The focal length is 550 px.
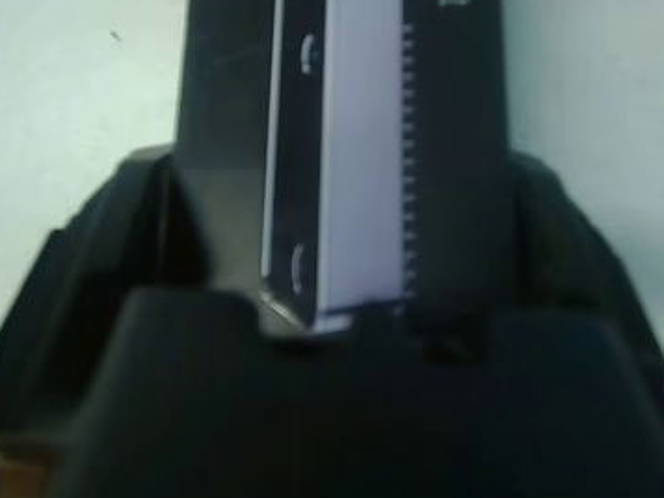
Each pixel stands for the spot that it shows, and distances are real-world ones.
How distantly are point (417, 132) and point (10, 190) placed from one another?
4.99 inches

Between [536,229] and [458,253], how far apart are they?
0.01 metres

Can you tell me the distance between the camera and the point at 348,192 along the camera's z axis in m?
0.09

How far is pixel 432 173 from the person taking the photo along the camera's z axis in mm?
91

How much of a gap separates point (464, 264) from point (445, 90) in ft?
0.10

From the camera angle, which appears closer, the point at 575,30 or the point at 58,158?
the point at 575,30

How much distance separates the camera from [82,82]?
6.00 inches

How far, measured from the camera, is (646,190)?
13.7 cm

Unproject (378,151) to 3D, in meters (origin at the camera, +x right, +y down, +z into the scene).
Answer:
(0.008, -0.016, 0.091)

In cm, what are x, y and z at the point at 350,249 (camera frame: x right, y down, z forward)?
(0.3, 0.0, 8.9)

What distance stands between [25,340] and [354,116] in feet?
0.19

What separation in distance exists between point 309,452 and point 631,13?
0.14 meters

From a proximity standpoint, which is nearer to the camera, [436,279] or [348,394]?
[348,394]

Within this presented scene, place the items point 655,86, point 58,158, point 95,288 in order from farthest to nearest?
point 58,158 > point 655,86 > point 95,288

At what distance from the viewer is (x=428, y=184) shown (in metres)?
0.09

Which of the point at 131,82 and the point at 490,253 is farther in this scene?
the point at 131,82

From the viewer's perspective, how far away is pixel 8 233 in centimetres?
15.9

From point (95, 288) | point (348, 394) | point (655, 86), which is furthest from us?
point (655, 86)

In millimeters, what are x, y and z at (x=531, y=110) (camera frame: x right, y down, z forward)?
(51, -36, 138)

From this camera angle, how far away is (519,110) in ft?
0.46

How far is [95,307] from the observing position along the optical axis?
0.07 meters

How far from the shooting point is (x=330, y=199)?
0.297 feet

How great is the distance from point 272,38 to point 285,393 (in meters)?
0.07
